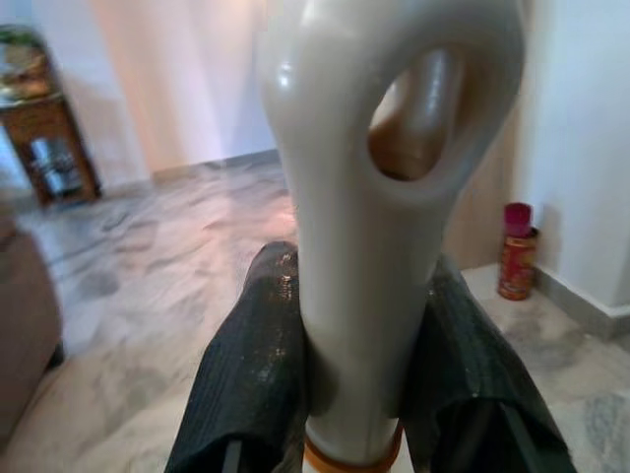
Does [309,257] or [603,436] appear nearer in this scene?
[309,257]

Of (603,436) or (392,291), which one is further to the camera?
(603,436)

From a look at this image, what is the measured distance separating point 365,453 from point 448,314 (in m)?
0.036

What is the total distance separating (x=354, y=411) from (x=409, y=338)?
18mm

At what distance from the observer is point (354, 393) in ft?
0.224

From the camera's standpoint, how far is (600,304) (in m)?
1.043

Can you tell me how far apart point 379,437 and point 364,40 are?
2.75 inches

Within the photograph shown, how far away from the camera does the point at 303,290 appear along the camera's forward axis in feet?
0.208

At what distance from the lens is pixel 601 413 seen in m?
0.910

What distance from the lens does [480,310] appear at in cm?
8.0

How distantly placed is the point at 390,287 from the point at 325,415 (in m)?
0.032

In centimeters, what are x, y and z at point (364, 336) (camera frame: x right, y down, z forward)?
(0.7, 1.5, 6.1)

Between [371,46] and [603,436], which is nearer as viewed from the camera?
[371,46]

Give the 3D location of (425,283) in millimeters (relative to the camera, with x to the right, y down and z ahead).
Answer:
(16, 7, 63)

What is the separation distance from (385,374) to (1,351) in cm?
112.5

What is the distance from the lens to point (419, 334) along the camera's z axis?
6.7 centimetres

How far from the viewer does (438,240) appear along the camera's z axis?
0.207 ft

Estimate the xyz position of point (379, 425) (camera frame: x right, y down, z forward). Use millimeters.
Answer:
(11, 36, 76)

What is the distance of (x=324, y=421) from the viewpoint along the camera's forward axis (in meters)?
0.075

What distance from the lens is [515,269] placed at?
1.185 meters
